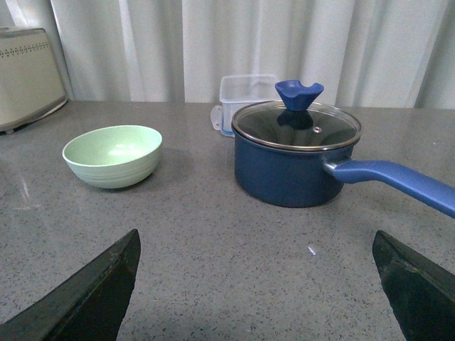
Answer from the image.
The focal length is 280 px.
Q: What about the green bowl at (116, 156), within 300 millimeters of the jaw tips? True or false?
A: False.
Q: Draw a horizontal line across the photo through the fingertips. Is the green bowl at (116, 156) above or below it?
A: Above.
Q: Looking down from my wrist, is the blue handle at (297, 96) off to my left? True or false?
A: False.
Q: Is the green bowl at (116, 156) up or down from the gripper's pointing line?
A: Down.
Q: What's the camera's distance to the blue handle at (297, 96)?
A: 339 millimeters.
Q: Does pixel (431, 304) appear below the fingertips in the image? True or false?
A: True.
